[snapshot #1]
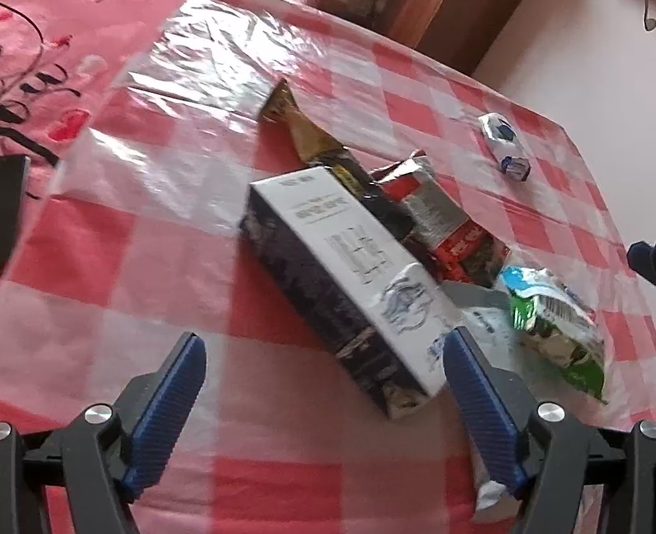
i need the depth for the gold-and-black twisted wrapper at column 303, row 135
About 24.9 centimeters.
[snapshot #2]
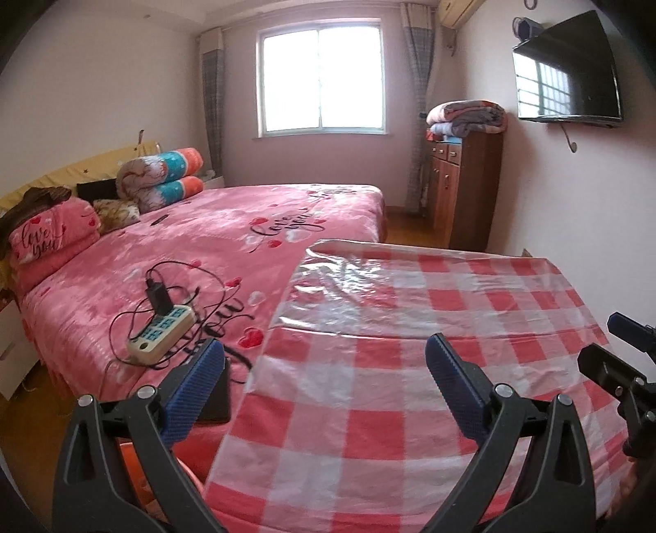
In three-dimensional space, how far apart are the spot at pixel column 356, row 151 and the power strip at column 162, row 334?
About 247.5 centimeters.
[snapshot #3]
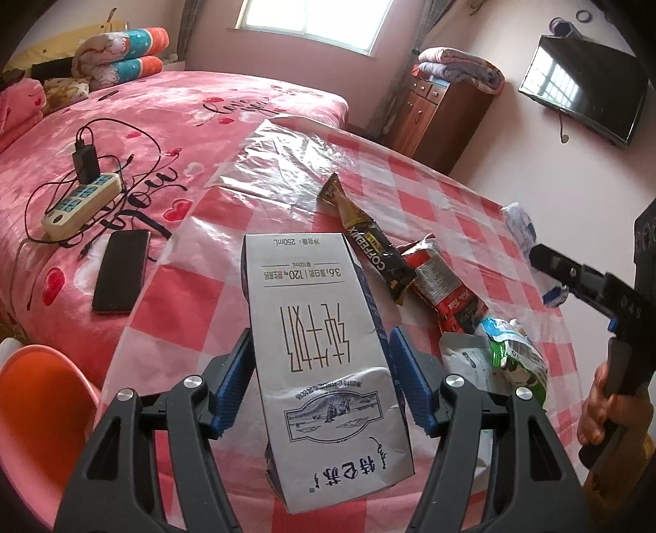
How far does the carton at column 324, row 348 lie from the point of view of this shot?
About 9.7 centimeters.
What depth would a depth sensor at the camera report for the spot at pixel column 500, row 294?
About 27.1 centimeters.
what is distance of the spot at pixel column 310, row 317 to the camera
About 10.4 centimeters.
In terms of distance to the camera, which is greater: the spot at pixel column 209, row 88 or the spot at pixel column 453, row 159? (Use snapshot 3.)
The spot at pixel column 453, row 159.
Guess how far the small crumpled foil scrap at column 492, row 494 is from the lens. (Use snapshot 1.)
About 15.1 centimeters.
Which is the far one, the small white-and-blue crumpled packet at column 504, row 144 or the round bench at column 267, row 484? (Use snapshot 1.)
The small white-and-blue crumpled packet.
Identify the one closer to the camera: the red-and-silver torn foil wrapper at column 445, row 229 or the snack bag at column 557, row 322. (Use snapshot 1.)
The snack bag.
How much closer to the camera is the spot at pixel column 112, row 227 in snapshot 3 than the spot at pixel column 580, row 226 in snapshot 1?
10.6 centimeters.
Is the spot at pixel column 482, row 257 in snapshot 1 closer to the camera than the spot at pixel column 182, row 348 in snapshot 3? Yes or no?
No.
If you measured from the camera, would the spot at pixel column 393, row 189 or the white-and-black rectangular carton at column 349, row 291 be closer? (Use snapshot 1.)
The white-and-black rectangular carton at column 349, row 291.
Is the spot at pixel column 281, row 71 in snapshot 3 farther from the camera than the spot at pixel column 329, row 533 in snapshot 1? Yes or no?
Yes.
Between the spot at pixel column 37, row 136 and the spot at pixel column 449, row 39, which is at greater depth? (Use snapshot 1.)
The spot at pixel column 449, row 39.
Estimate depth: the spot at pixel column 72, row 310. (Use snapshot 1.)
About 14.3 centimeters.
